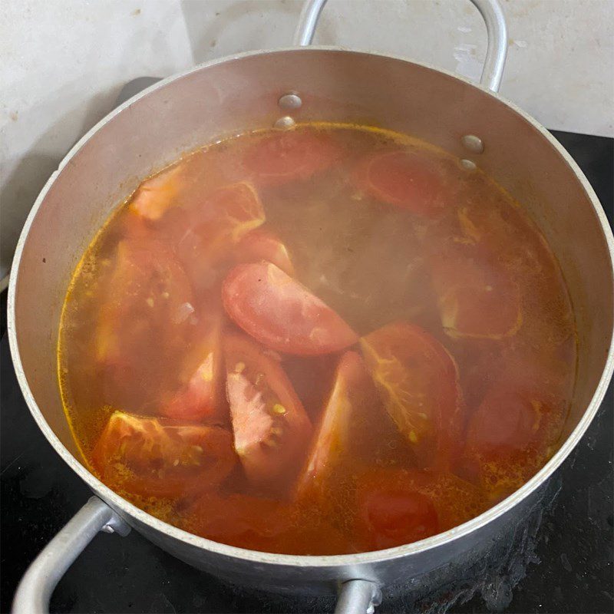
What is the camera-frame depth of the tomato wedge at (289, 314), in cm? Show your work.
Opposite edges: (231, 270), (340, 352)
Physical span across the line of sight ~ 6.1 cm
Apparent span = sqrt((340 - 231)**2 + (352 - 270)**2) = 136 px
Focal length ~ 870 px
Depth = focal length * physical span / apparent span = 870 * 6.1 / 136 = 39.0 cm
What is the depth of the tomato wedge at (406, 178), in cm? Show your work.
Opposite edges: (359, 164), (446, 200)
Physical span across the line of sight ~ 4.7 cm
Apparent span = sqrt((446 - 359)**2 + (200 - 164)**2) = 94 px
Depth = focal length * physical span / apparent span = 870 * 4.7 / 94 = 43.5 cm
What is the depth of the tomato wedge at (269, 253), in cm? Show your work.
Opposite edges: (234, 252), (293, 267)
Physical span across the line of sight ~ 2.9 cm
Apparent span = sqrt((293 - 234)**2 + (267 - 252)**2) = 61 px
Depth = focal length * physical span / apparent span = 870 * 2.9 / 61 = 41.4 cm
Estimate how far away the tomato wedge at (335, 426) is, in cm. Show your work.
Opposite edges: (352, 351), (301, 500)
Physical span across the line of sight ~ 6.6 cm
Apparent span = sqrt((352 - 301)**2 + (500 - 351)**2) = 157 px
Depth = focal length * physical span / apparent span = 870 * 6.6 / 157 = 36.6 cm
